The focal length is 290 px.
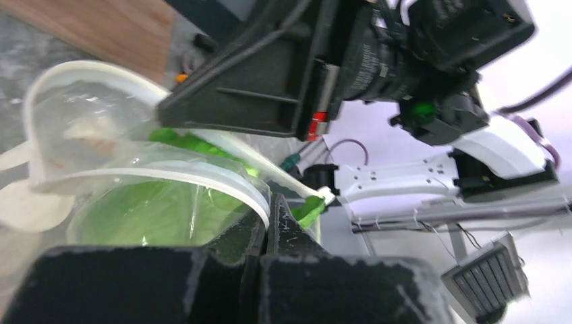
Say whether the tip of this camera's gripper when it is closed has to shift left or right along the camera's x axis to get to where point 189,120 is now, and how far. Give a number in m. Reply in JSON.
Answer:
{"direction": "left", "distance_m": 0.047}

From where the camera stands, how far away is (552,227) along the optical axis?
63.9 centimetres

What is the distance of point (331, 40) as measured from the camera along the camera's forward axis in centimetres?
16.9

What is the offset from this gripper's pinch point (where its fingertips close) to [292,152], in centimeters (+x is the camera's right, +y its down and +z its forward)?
(2.3, -4.6, 55.8)

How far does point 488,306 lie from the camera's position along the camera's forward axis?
0.649m

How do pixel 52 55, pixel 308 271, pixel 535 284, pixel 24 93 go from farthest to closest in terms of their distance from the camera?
pixel 535 284 > pixel 52 55 > pixel 24 93 > pixel 308 271

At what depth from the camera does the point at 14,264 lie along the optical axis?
0.281 meters

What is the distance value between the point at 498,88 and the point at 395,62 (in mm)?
537

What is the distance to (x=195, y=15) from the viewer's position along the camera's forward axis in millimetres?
216

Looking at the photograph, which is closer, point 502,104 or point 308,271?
point 308,271

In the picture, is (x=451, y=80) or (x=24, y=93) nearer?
(x=451, y=80)

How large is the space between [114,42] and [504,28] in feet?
1.447

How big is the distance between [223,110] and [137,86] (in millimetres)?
46

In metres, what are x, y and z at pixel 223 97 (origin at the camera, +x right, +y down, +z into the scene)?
(-0.035, -0.038, 0.165)

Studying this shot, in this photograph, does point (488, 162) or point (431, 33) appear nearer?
point (431, 33)

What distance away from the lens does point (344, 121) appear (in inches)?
31.25

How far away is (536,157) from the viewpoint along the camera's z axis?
1.170ft

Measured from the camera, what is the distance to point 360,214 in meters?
0.887

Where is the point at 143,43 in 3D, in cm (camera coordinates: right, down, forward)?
(-21.3, -18.1, 43.4)

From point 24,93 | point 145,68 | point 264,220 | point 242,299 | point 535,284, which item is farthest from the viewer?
point 535,284

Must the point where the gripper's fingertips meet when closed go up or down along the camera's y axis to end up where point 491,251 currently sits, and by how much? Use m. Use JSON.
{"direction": "down", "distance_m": 0.166}

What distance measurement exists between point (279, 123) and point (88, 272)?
161 millimetres

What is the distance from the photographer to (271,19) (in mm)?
160

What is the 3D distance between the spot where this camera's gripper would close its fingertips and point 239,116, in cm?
5.7

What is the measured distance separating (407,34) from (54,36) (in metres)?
0.401

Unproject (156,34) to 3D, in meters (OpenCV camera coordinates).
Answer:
(-0.204, -0.204, 0.456)

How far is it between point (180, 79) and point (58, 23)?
0.168 m
